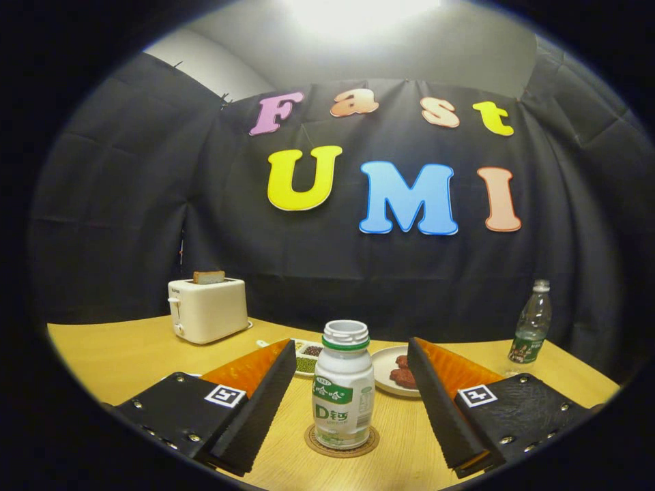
How far is point [540, 217] from me, looking through this camera? I need it in centimetres.
57.8 cm
How far is point [441, 207] from me, looking through this camera? I need it in centimetres.
70.9 cm
How far is point [237, 114] from me, looking through this camera? I need it in centimetres.
122.7 cm
How far is point [312, 291] from me, looking through this camera? I need it in centimetres.
82.0 cm
How far is point [215, 304] from me, looking through this camera? I need it in centimetres.
56.1 cm
How far is point [488, 337] from me, looking through this camera? I need it in centimetres.
60.4 cm
Could you work out the distance between point [441, 207] and point [215, 304]? I need it in centimetres.
81.3 cm
How far off is point [312, 291] from point [540, 217]? I need it in centimetres.
97.9 cm
